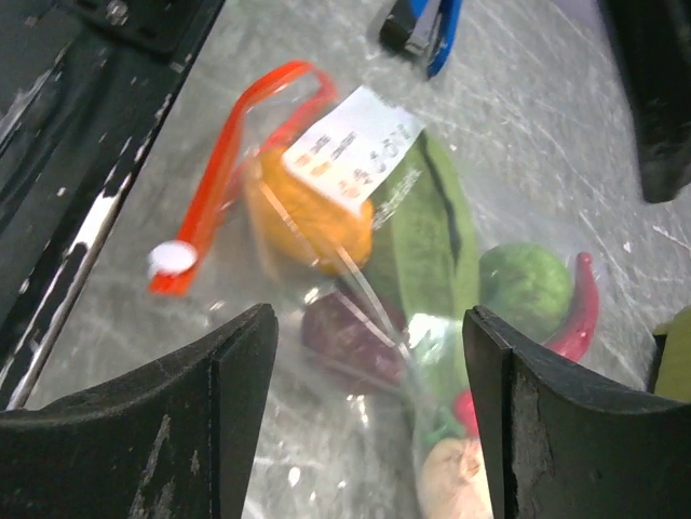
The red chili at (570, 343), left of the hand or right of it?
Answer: Right.
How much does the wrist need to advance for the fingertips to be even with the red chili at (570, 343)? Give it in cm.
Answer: 7.0 cm.
